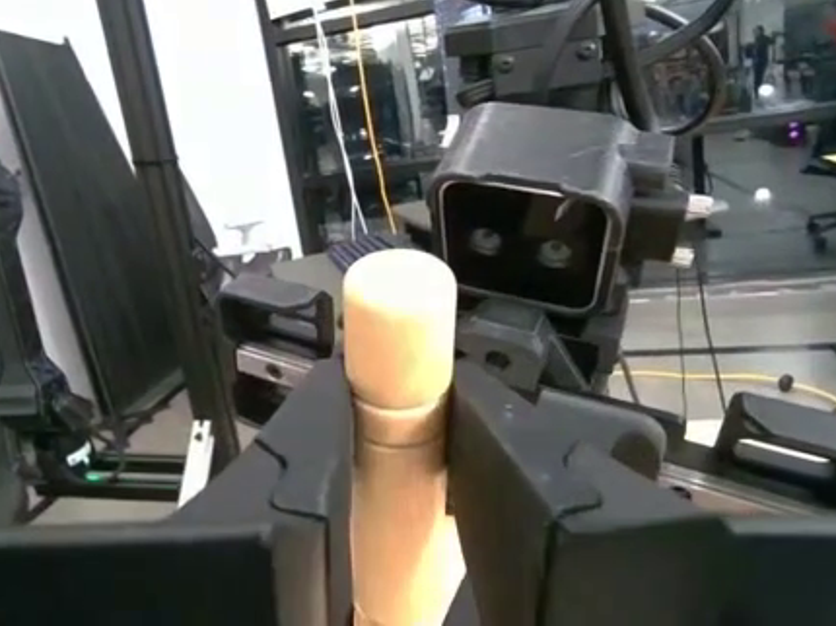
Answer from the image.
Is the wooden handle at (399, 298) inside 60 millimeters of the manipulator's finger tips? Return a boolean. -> True
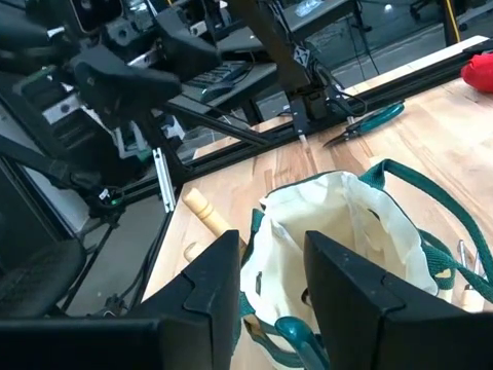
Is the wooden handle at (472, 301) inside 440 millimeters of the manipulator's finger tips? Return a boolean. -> True
